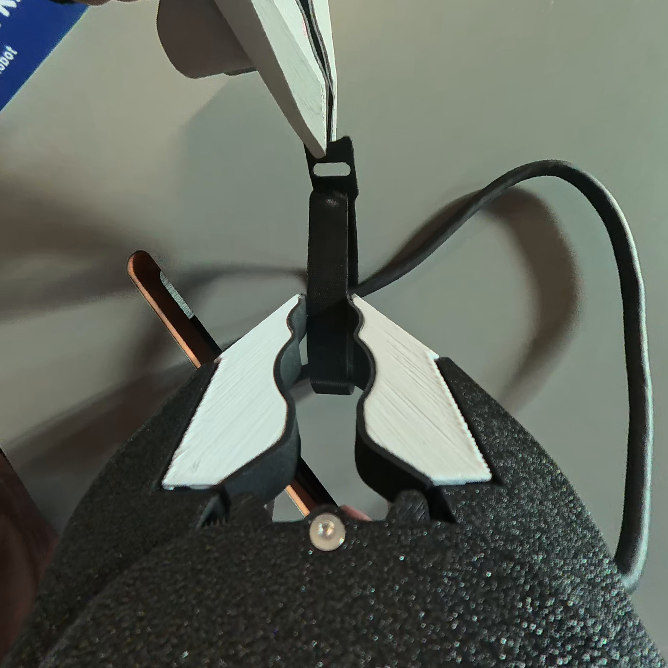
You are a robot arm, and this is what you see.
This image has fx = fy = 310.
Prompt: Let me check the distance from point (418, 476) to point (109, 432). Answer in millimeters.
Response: 223 mm

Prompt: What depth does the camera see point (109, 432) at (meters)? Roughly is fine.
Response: 0.21 m

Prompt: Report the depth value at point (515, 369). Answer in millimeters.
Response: 167 mm

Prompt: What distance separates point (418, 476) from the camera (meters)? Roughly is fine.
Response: 0.06 m

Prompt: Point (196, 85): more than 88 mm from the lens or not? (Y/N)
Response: Y

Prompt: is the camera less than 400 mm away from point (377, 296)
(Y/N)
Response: Y

